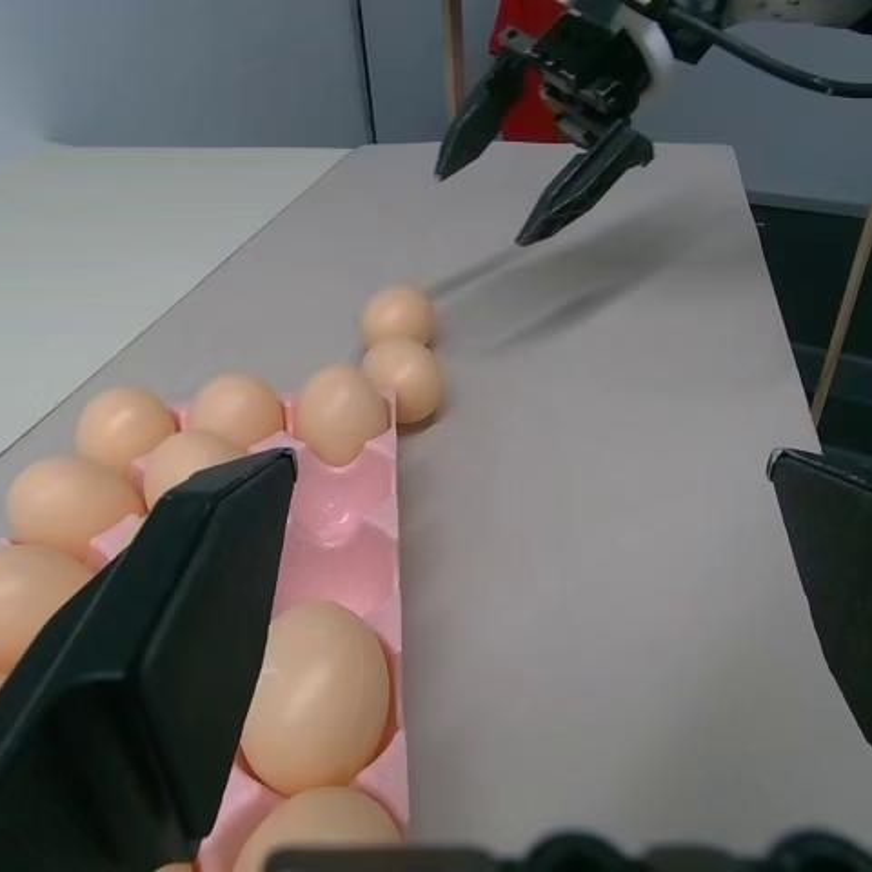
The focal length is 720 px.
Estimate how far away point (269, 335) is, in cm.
42.9
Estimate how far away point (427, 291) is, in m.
0.456
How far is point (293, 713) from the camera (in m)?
0.170
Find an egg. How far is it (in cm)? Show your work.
Pixel: (317, 713)
Edge pixels: (297, 791), (346, 608)
Size in pixels = sqrt((346 - 297)^2 + (791 - 608)^2) = 189 px
True size ≈ 4.5 cm
Distance from the camera = focal length * true size / size in pixels = 720 * 4.5 / 189 = 17.1 cm
